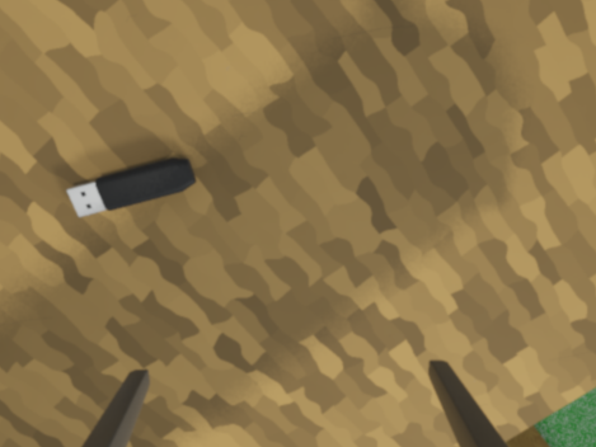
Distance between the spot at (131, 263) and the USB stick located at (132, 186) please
That's roughly 3.9 centimetres.

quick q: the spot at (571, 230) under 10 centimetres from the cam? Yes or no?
No.

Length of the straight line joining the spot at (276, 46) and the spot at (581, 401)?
Somewhere around 166.4 centimetres.

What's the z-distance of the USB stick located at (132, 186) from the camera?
About 17.6 centimetres from the camera.

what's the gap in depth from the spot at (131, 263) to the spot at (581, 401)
Estimated 122.3 centimetres.

